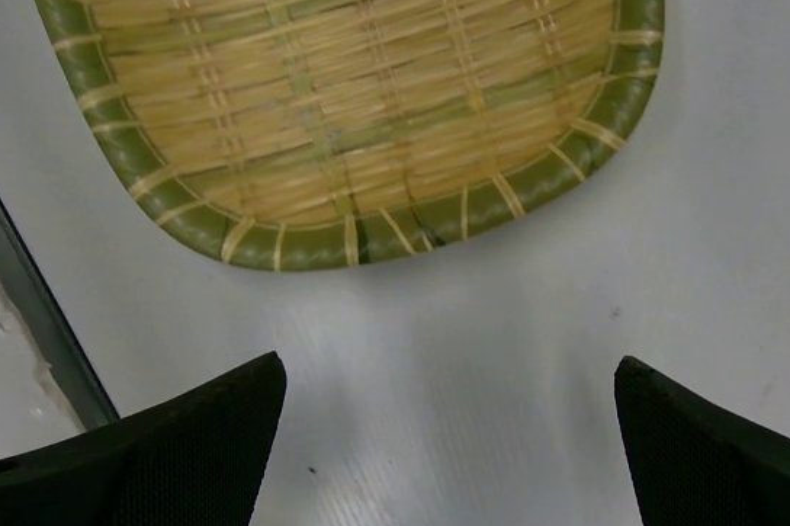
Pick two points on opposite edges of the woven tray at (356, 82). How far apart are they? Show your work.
True size ≈ 15.7 cm
Edges: (82, 111), (642, 111)
Size in pixels = 642 − 82 = 560 px
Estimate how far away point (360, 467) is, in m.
0.224
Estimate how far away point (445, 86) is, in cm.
17.9
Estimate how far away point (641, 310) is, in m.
0.211
